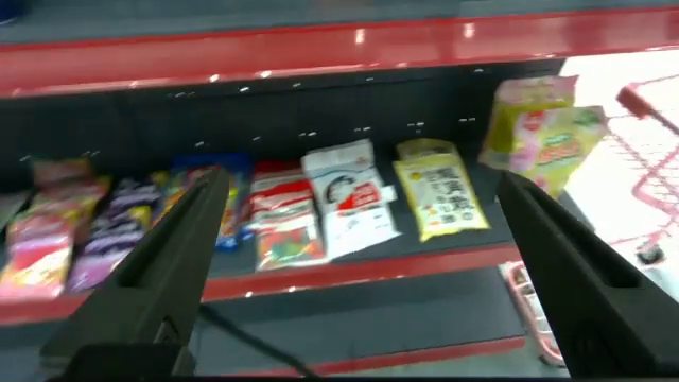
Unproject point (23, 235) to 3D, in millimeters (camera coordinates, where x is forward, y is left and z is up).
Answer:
(626, 557, -66)

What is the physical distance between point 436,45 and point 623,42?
18.3 cm

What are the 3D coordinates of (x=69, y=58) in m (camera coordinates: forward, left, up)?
(0.290, 0.221, 0.116)

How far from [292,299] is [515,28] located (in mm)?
842

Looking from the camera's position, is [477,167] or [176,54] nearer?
[176,54]

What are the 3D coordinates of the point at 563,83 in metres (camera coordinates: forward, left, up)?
(0.664, -0.438, 0.221)

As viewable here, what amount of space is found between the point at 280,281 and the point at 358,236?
157 millimetres

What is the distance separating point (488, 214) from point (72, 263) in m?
0.77

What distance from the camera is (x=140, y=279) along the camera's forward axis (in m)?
0.08

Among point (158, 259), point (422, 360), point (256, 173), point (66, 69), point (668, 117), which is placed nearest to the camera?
point (158, 259)

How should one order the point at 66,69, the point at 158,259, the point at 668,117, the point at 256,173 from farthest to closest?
the point at 256,173 > the point at 668,117 > the point at 66,69 > the point at 158,259

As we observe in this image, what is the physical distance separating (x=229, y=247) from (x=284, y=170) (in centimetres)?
21.0

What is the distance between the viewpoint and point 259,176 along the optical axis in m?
0.74

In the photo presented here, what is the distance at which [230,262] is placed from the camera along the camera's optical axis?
0.61 metres

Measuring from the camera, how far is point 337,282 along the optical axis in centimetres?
62.3

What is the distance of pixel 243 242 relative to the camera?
633mm

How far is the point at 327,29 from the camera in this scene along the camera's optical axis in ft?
0.98

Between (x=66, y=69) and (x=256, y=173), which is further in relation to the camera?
(x=256, y=173)

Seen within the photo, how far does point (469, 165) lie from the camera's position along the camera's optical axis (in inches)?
30.09

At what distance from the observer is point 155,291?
3.02 inches

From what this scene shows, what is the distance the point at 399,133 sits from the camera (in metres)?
0.78

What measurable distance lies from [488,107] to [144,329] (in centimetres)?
81.4

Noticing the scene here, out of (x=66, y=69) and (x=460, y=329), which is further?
(x=460, y=329)
